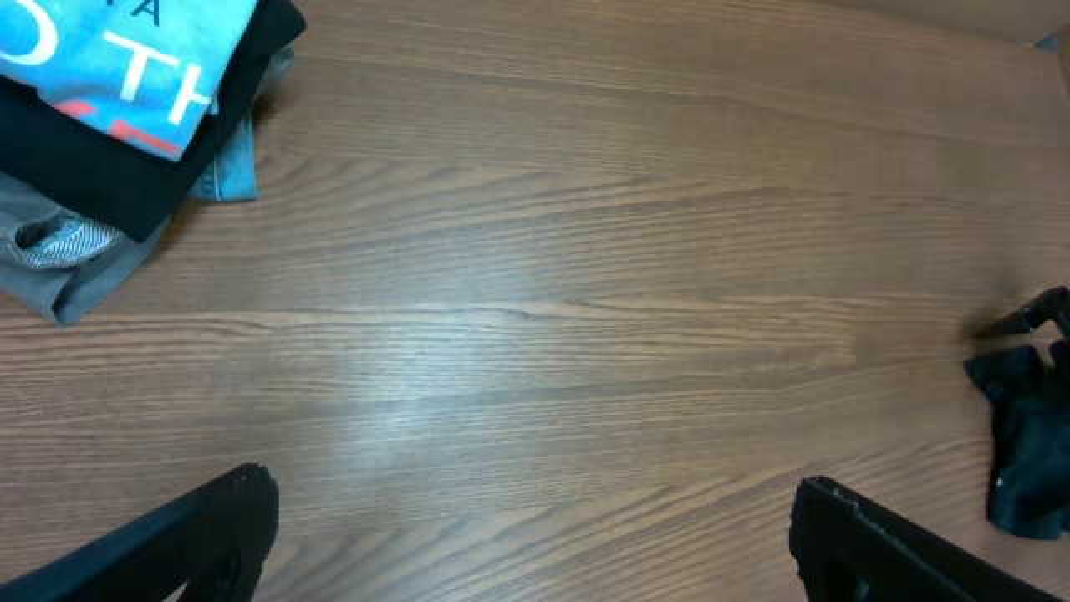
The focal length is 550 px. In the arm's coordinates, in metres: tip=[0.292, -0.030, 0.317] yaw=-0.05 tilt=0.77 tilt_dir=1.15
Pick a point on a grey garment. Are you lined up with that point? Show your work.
Grey garment: pixel (69, 261)
Spot straight below the gripper: (383, 449)
Offset right in the picture ~ -0.189 m
Offset up in the picture ~ 0.105 m
Picture right, in the arm's axes = (cos(yaw), sin(yaw)) = (cos(-0.05), sin(-0.05)) = (0.999, -0.050)
Picture up, in the arm's axes = (-sin(yaw), cos(yaw)) = (0.050, 0.999)
Move = offset right * picture right + offset up * picture up = -0.189 * (0.999, -0.050) + 0.105 * (0.050, 0.999) = (-0.184, 0.114) m
New position = tip + move = (0.292, -0.030) + (-0.184, 0.114) = (0.108, 0.084) m
Length of the move = sqrt((-0.184)**2 + 0.114**2) = 0.216 m
Lined up (within 0.02 m)? 0.216 >= 0.02, so no
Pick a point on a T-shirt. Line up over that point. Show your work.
T-shirt: pixel (121, 59)
Spot straight below the gripper: (383, 449)
Offset right in the picture ~ -0.151 m
Offset up in the picture ~ 0.187 m
Picture right, in the arm's axes = (cos(yaw), sin(yaw)) = (cos(-0.05), sin(-0.05)) = (0.999, -0.050)
Picture up, in the arm's axes = (-sin(yaw), cos(yaw)) = (0.050, 0.999)
Move = offset right * picture right + offset up * picture up = -0.151 * (0.999, -0.050) + 0.187 * (0.050, 0.999) = (-0.141, 0.194) m
New position = tip + move = (0.292, -0.030) + (-0.141, 0.194) = (0.151, 0.164) m
Length of the move = sqrt((-0.141)**2 + 0.194**2) = 0.240 m
Lined up before moving (within 0.02 m)? 0.240 >= 0.02, so no
